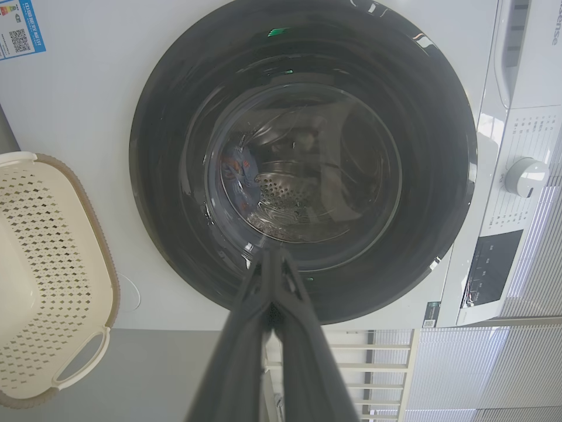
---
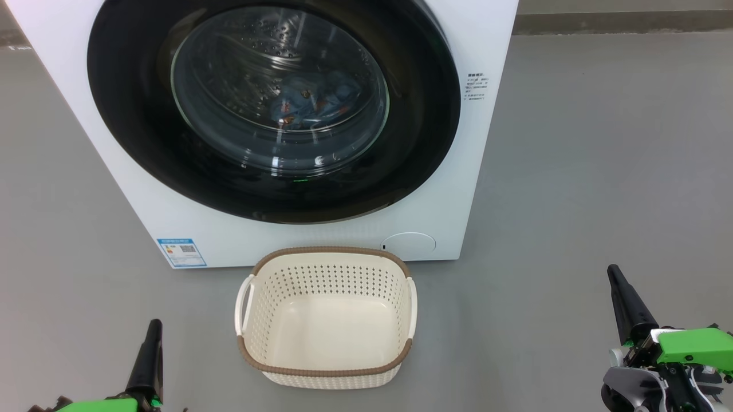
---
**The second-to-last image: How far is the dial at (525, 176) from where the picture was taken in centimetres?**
39.9 cm.

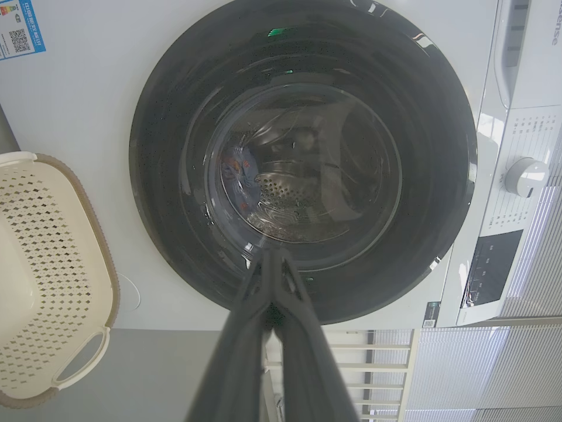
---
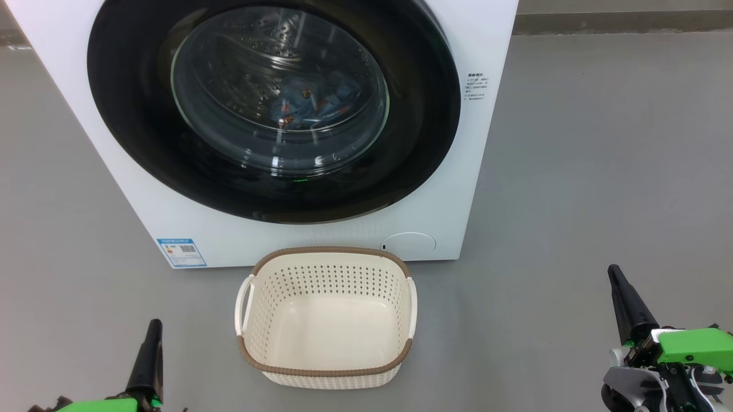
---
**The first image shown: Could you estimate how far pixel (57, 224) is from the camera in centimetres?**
44.6 cm.

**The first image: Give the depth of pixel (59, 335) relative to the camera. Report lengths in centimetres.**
43.0 cm.

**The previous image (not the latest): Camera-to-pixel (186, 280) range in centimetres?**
48.0 cm.

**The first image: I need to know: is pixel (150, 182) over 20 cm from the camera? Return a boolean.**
True

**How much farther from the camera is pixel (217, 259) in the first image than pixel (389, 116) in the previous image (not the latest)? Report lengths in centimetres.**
8.8 cm.

